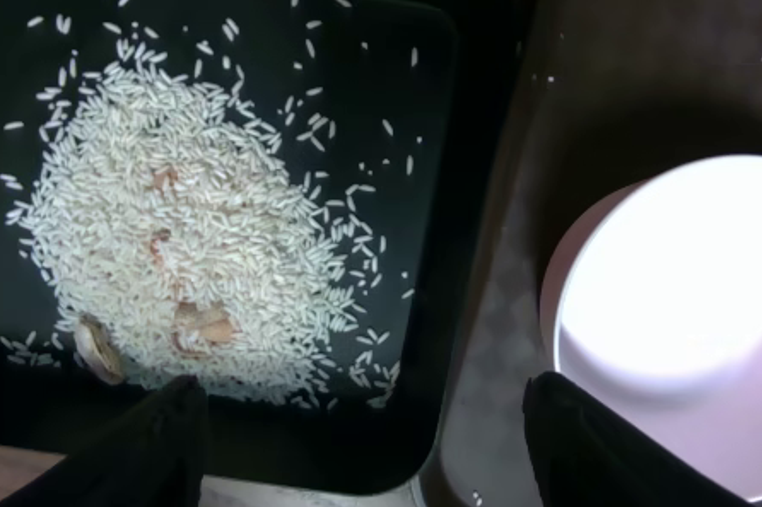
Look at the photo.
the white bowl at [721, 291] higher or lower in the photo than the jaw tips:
higher
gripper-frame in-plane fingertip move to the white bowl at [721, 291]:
148 mm right, 58 mm down
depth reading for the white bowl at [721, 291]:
226 mm
